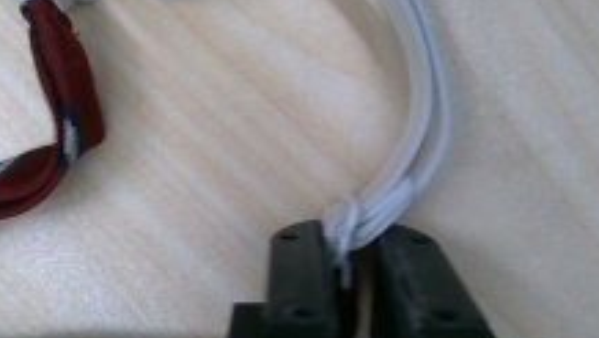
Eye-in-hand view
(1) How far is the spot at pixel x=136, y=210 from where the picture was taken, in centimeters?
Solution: About 11.1 cm from the camera.
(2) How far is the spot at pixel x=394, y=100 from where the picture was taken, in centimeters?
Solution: About 11.3 cm from the camera.
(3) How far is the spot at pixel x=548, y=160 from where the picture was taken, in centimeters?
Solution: About 11.4 cm from the camera.
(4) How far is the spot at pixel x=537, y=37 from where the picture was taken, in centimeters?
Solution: About 11.4 cm from the camera.
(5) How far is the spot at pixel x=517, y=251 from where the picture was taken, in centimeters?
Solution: About 11.3 cm from the camera.
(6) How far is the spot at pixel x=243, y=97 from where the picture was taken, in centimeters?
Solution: About 11.2 cm from the camera.
